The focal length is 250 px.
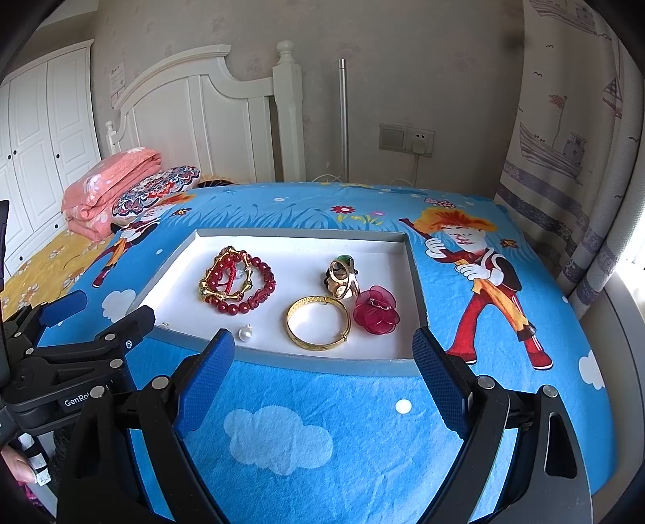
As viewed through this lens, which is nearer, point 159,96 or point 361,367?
point 361,367

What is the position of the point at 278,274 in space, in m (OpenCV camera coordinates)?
(-0.052, 0.009, 0.283)

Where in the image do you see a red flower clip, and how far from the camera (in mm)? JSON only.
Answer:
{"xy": [375, 310], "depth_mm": 210}

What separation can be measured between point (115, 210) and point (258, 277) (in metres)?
0.76

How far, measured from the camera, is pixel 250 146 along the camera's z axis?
83.8 cm

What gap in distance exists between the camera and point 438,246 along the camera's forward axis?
32.5 cm

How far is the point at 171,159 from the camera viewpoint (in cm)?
100.4

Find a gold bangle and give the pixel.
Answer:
(318, 322)

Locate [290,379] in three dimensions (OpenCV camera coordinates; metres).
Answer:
(-0.027, 0.092, 0.187)

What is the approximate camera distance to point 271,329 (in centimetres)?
22.5

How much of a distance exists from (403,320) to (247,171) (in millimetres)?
895

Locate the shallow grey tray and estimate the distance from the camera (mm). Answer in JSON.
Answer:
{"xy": [322, 364], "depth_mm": 176}

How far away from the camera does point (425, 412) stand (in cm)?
15.6

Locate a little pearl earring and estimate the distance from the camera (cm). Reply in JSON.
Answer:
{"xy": [244, 334], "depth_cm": 21.5}

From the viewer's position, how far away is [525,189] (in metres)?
0.38

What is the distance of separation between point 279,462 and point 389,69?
88.2 cm

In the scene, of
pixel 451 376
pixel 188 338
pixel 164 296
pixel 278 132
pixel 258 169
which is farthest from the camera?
pixel 258 169

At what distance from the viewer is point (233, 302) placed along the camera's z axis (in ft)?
0.82

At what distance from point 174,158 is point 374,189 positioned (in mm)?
1066

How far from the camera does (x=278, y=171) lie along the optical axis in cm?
87.6

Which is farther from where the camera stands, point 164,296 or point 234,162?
point 234,162
